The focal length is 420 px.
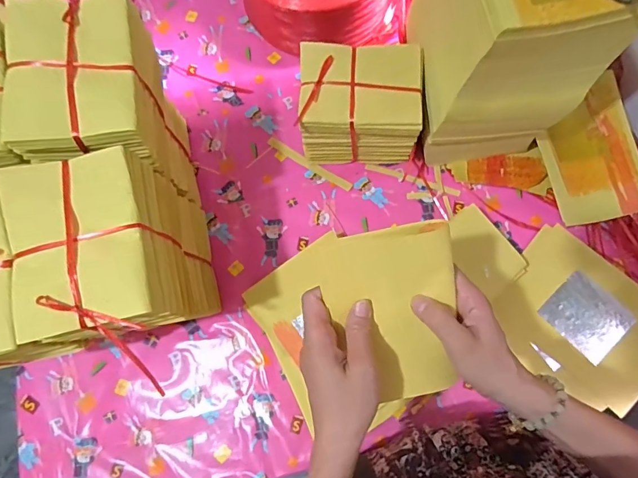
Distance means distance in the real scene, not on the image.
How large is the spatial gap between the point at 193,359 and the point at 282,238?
21.7cm

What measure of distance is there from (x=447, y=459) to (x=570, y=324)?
0.31 metres

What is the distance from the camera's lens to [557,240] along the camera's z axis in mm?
604

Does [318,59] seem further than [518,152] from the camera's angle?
No

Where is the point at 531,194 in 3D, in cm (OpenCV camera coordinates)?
(33.1, -6.9, 63.4)

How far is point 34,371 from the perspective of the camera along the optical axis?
622 millimetres

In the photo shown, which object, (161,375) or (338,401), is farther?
(161,375)

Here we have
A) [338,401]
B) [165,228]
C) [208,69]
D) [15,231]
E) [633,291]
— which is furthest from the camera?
[208,69]

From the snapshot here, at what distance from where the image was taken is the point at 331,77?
560 millimetres

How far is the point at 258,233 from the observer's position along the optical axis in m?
0.66

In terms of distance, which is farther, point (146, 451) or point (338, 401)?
point (146, 451)

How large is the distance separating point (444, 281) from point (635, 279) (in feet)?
1.38

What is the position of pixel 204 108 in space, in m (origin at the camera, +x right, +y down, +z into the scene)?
(-0.190, -0.219, 0.719)

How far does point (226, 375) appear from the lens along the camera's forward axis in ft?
2.00

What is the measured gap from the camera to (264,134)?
0.70 meters

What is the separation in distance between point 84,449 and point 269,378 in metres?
0.26

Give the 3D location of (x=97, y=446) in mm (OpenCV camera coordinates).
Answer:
(-301, 284, 598)

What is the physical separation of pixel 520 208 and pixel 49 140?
2.002ft

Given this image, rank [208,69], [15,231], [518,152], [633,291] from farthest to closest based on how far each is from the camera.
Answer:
[208,69]
[518,152]
[633,291]
[15,231]

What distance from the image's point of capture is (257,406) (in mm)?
599

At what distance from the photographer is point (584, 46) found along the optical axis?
0.43 meters

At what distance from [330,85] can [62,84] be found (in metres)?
0.30

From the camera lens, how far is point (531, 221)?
630mm
